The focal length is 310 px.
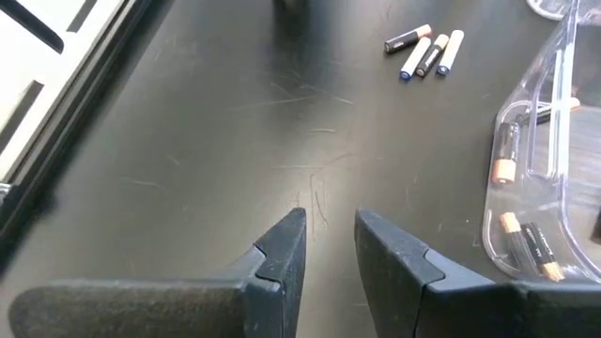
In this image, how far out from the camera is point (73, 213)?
28.2 cm

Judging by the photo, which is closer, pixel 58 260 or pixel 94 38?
pixel 58 260

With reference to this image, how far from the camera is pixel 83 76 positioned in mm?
308

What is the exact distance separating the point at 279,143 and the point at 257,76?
0.08m

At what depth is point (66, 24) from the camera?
160.2cm

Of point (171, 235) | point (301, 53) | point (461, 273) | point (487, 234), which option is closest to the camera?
point (461, 273)

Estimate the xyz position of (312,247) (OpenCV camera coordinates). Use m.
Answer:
(0.007, 0.061, 0.243)

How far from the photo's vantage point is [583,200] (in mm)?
225

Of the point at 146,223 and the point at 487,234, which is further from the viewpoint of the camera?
the point at 146,223

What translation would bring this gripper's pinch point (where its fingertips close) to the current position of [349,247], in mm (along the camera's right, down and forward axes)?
(27, 41, 130)

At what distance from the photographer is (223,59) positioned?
31.2 cm

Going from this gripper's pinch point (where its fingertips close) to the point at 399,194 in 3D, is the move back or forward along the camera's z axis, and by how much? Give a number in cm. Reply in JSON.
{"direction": "forward", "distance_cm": 13.7}

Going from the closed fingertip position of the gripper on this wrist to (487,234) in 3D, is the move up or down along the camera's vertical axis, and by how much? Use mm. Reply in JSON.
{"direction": "down", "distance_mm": 28}

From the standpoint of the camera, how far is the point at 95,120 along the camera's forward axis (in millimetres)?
311

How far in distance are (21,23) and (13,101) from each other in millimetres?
354

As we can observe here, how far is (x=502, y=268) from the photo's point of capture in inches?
8.64

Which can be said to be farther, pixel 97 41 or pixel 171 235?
pixel 97 41

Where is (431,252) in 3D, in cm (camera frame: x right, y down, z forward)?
(3.0, 1.9, 7.0)

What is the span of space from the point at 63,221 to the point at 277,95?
232mm

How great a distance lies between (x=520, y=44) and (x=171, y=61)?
341mm

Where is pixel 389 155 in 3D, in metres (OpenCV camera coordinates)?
(0.073, -0.014, 0.258)

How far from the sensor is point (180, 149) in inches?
11.29

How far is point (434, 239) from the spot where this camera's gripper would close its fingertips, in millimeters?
156

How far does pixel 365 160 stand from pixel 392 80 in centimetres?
8.2

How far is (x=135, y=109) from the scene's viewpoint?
0.31m

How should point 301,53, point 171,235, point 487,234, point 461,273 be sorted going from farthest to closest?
point 301,53, point 171,235, point 487,234, point 461,273

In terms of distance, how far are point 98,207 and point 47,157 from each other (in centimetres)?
7.6
